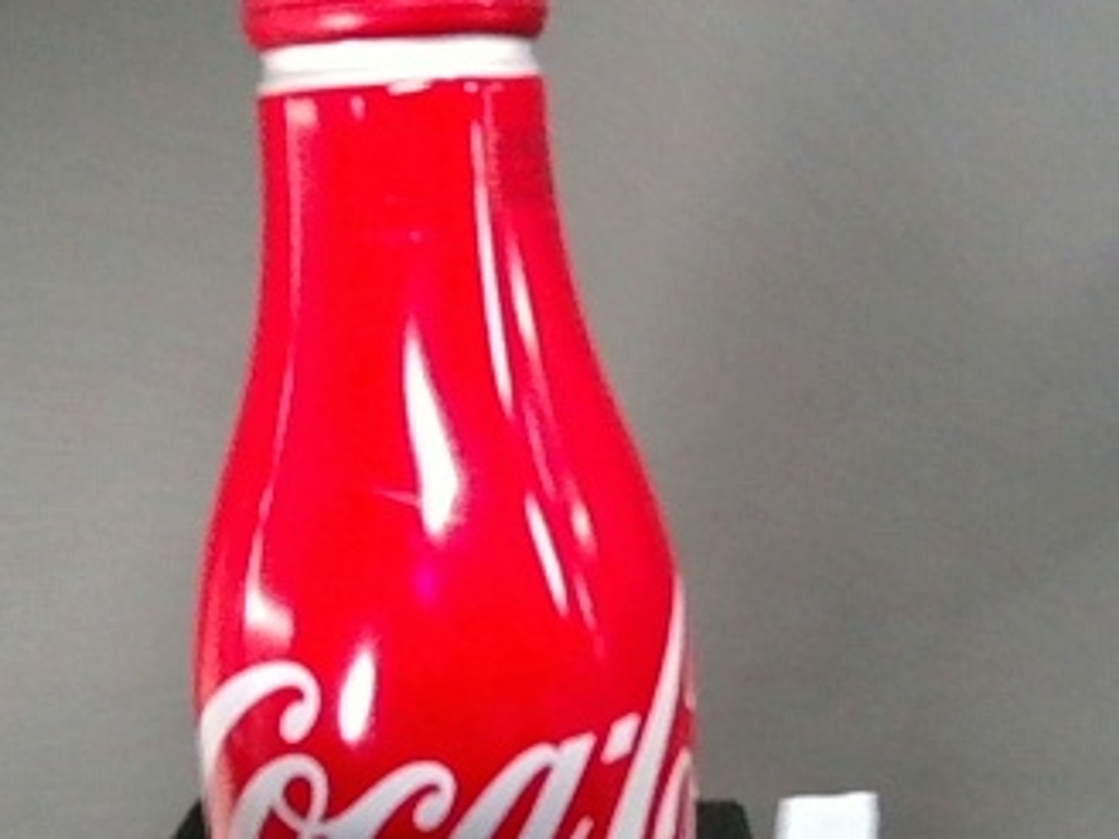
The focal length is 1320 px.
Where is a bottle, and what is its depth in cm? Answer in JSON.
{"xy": [438, 653], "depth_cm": 10.9}
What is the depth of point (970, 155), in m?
0.242
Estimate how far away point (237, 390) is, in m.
0.248
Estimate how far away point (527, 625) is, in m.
0.110
